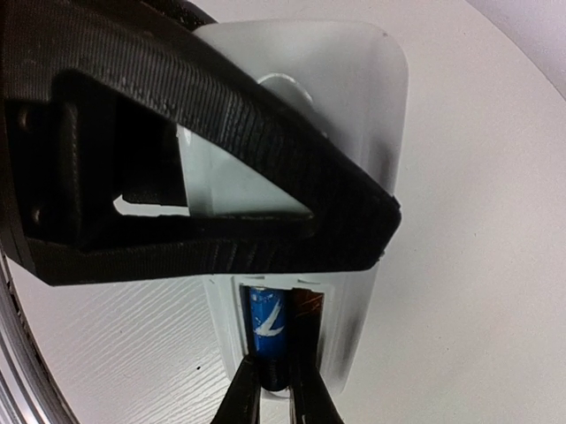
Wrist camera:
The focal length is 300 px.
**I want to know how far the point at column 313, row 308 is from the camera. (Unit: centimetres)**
About 8.1 centimetres from the camera.

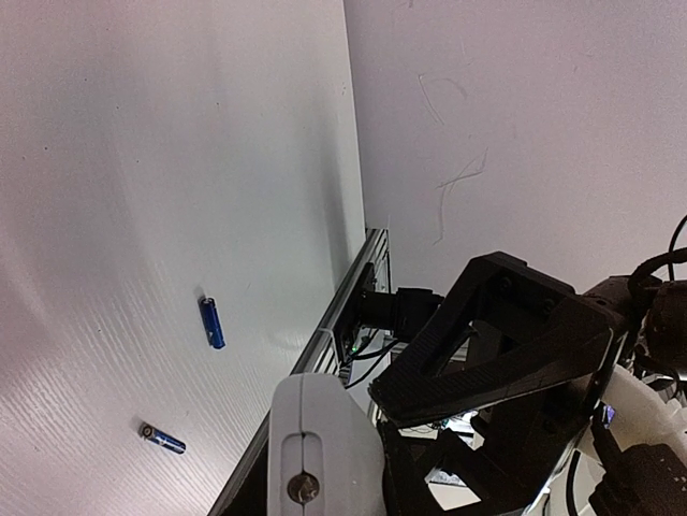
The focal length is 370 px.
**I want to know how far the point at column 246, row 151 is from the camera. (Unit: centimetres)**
About 30.8 centimetres from the camera.

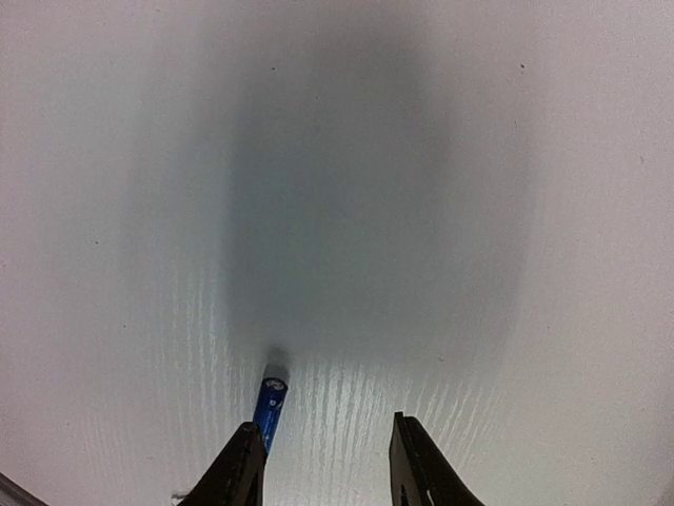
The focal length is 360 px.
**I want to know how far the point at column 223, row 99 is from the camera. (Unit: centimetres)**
About 12.1 centimetres from the camera.

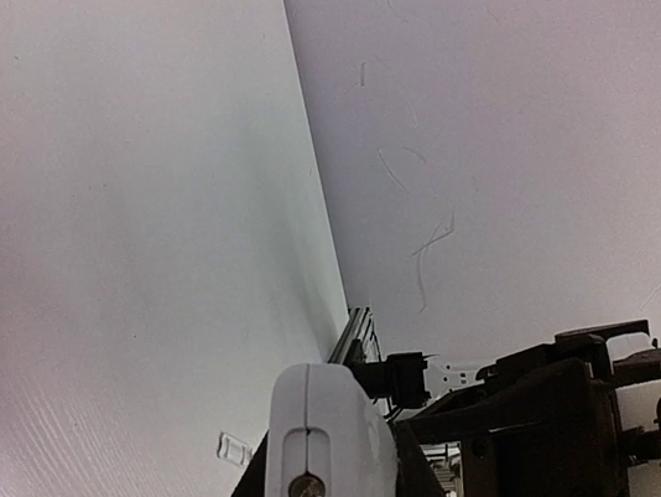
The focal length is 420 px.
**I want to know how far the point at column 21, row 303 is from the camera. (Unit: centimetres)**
About 18.2 centimetres from the camera.

